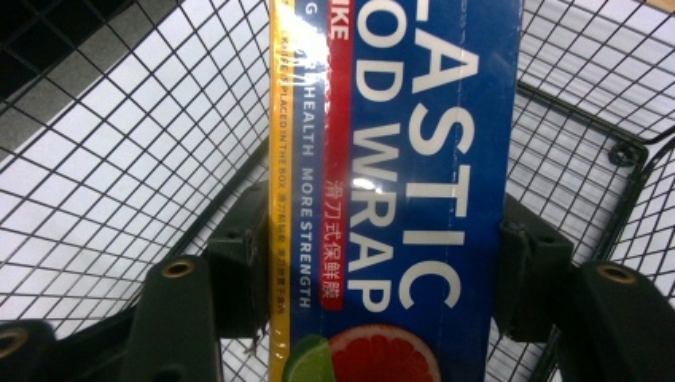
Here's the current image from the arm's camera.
How much distance separates the camera from the point at (467, 198)?
7.0 centimetres

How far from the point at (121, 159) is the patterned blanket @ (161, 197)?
no patterned blanket visible

What's the distance to the point at (413, 190) from the camera position?
6.9 centimetres

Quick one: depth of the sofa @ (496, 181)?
can't see any sofa

Can the camera see the box right now?
yes

